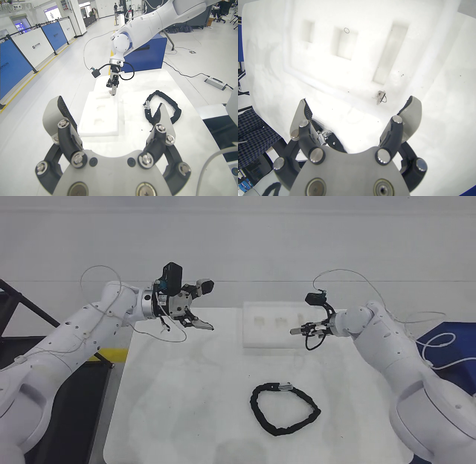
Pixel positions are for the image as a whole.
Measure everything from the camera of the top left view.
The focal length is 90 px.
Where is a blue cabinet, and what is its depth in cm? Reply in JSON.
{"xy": [148, 53], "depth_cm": 72.2}
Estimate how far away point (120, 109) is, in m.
0.531
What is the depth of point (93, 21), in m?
6.257
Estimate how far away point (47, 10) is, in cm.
423.0
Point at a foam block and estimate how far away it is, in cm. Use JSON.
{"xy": [100, 119], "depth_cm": 47.0}
